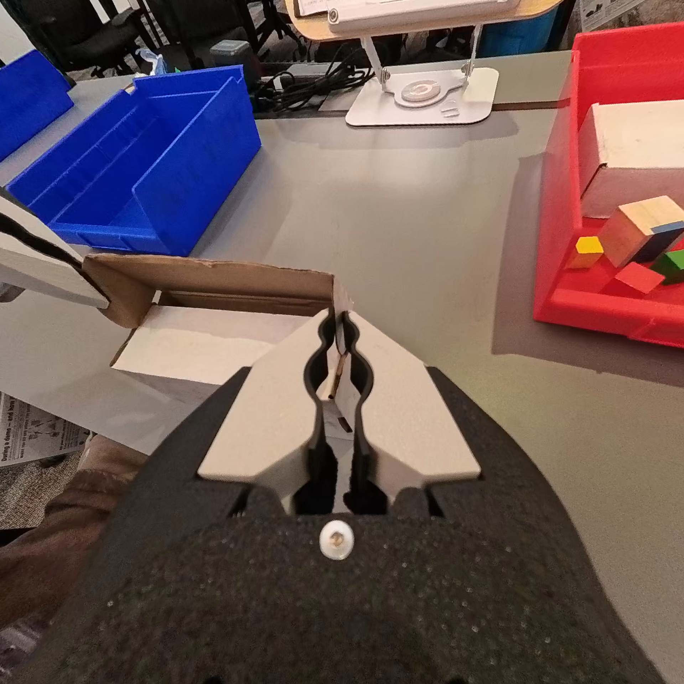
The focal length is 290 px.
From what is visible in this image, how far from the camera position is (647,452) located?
0.653 feet

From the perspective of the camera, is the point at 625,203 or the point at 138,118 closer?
the point at 625,203

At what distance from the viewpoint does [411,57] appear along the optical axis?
182.3 centimetres

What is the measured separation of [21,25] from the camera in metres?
1.947

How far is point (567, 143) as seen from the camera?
0.731 feet

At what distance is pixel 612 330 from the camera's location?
0.211m

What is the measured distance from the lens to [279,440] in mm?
71

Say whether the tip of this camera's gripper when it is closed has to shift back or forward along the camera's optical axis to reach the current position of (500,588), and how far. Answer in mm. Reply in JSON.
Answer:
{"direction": "back", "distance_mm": 108}

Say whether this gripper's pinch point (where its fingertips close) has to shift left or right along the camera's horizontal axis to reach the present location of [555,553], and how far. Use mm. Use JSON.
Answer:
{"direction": "right", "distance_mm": 39}

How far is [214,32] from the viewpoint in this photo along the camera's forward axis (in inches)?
60.21

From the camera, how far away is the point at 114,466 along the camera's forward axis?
328 mm

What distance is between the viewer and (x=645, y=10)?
1721 mm

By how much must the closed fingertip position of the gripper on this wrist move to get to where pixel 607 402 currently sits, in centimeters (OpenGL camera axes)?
(20.3, -6.1, -6.6)

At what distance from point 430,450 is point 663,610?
0.225 meters

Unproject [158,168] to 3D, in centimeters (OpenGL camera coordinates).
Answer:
(-20.3, 19.3, -31.8)

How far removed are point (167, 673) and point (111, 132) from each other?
646 millimetres

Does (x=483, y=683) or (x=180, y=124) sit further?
(x=180, y=124)

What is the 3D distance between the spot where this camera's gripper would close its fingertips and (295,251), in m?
0.237

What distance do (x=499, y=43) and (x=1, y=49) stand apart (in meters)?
5.223

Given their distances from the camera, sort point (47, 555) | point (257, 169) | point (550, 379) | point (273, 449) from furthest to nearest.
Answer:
point (257, 169) > point (47, 555) > point (550, 379) > point (273, 449)

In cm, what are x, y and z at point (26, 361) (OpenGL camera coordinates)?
(-38.4, -2.3, -34.9)

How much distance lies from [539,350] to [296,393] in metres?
0.244

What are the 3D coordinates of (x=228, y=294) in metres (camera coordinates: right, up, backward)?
(-0.076, 0.032, -0.193)

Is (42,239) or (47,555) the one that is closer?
(42,239)

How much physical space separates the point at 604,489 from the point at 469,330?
0.474 ft

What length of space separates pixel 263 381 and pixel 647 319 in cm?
25.2

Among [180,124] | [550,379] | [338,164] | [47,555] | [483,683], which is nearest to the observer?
[483,683]
